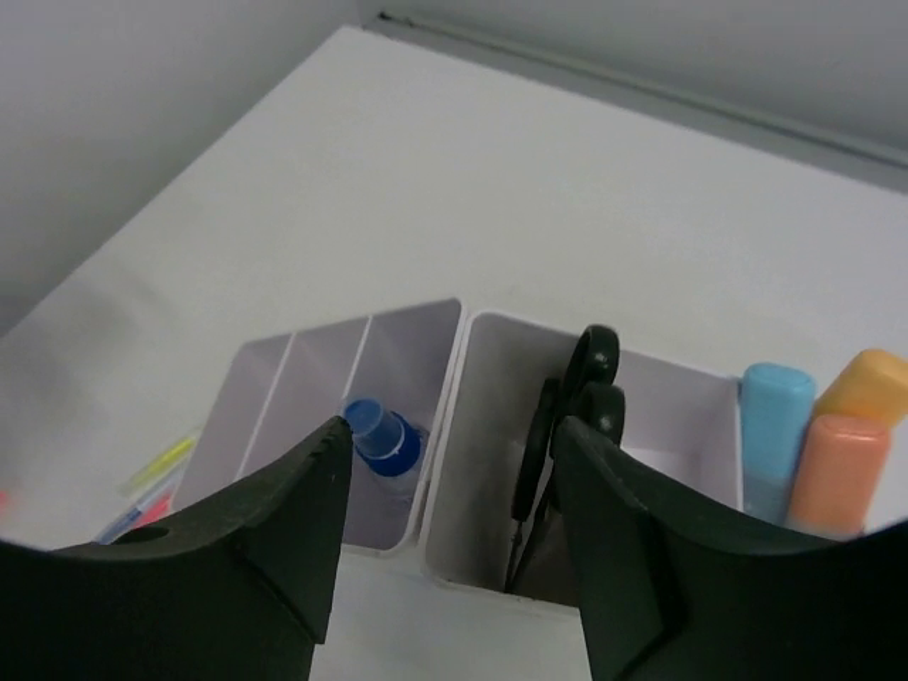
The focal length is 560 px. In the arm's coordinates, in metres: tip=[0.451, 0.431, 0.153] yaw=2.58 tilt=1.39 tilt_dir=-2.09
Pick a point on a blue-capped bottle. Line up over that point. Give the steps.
Blue-capped bottle: pixel (389, 443)
Where the gripper would land: (500, 512)
Gap right in the image ≈ -0.035 m
Gap up in the image ≈ 0.018 m
Image right, in the arm's axes = (cos(yaw), sin(yaw)) = (cos(2.58), sin(2.58)) = (-0.846, 0.533)
Image up, in the arm's axes = (-sin(yaw), cos(yaw)) = (-0.533, -0.846)
Move = gap right × image right + gap up × image up = -0.035 × (-0.846, 0.533) + 0.018 × (-0.533, -0.846) = (0.020, -0.034) m
New position = tip + move = (0.451, 0.431) + (0.020, -0.034) = (0.471, 0.397) m
Distance to move = √(0.020² + (-0.034)²) = 0.039 m
Lined up before the move (within 0.02 m)? 0.039 ≥ 0.02, so no
